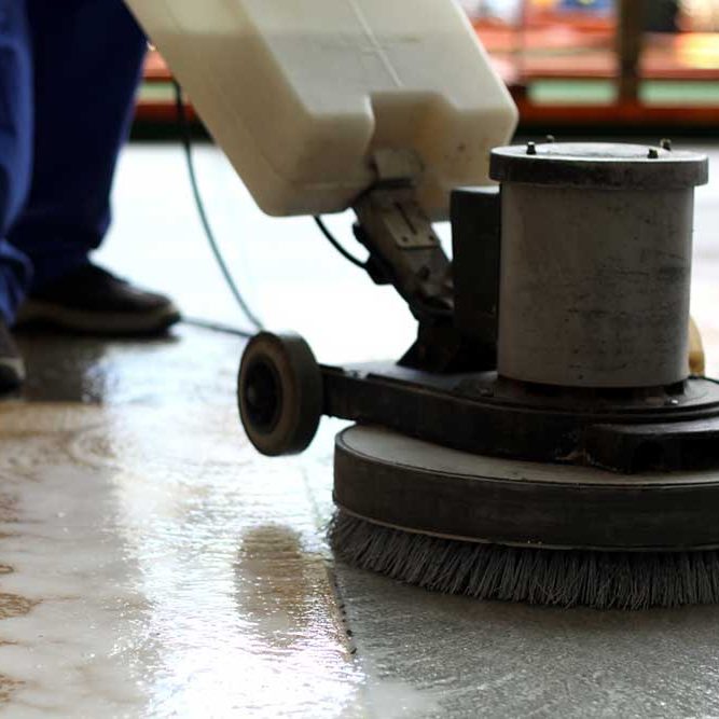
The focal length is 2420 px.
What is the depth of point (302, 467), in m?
2.94
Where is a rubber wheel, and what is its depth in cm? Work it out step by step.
Location: (279, 393)
Edge pixels: (276, 334), (282, 454)
Apparent size = √((282 - 276)² + (454 - 334)²) = 120 px
Physical size ≈ 13.5 cm
Depth = focal length × physical size / apparent size = 2420 × 13.5 / 120 = 272.2 cm
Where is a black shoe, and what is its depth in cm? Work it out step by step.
Location: (97, 306)
Edge pixels: (26, 300), (179, 313)
Apparent size = √((179 - 26)² + (313 - 300)²) = 154 px
Physical size ≈ 23.4 cm
Depth = focal length × physical size / apparent size = 2420 × 23.4 / 154 = 367.7 cm
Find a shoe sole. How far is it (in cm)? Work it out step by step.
Location: (97, 319)
Edge pixels: (17, 315), (177, 321)
Apparent size = √((177 - 17)² + (321 - 315)²) = 160 px
Physical size ≈ 24.3 cm
Depth = focal length × physical size / apparent size = 2420 × 24.3 / 160 = 367.5 cm
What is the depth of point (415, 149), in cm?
282.6
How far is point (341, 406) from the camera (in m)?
2.71
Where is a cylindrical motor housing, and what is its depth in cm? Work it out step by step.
Location: (595, 262)
Edge pixels: (591, 387), (599, 143)
Apparent size = √((599 - 591)² + (387 - 143)²) = 244 px
Physical size ≈ 25.4 cm
Depth = focal length × physical size / apparent size = 2420 × 25.4 / 244 = 251.9 cm
